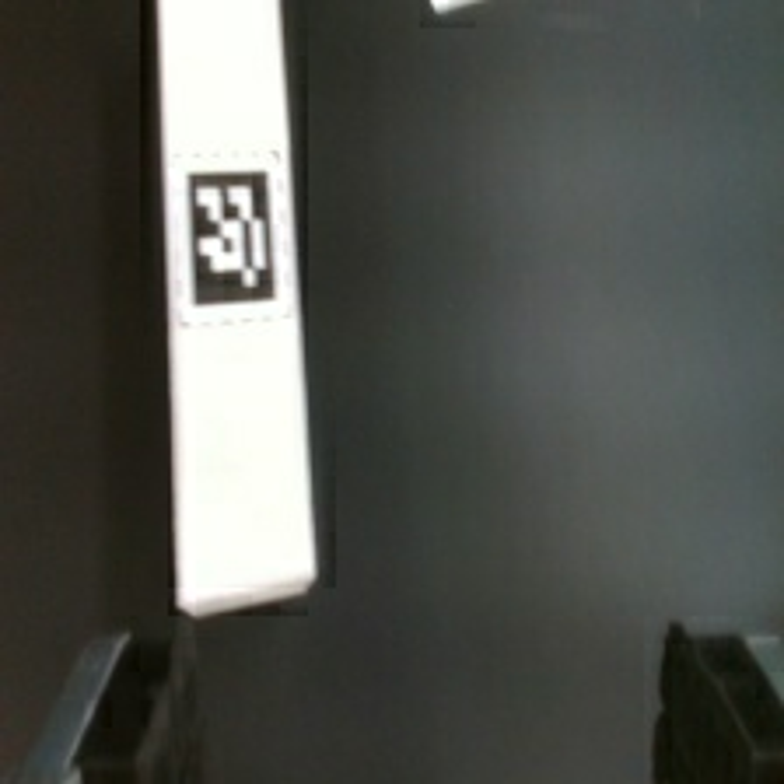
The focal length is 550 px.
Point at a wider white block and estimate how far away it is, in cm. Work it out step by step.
Location: (239, 460)
Opposite edges: (170, 308), (296, 304)
Size in pixels = sqrt((296 - 170)**2 + (308 - 304)**2) = 126 px
Actual size ~ 3.0 cm
Distance from the camera = focal length * actual size / size in pixels = 550 * 3.0 / 126 = 13.1 cm
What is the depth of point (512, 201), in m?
0.194
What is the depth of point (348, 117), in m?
0.185
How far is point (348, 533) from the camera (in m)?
0.165
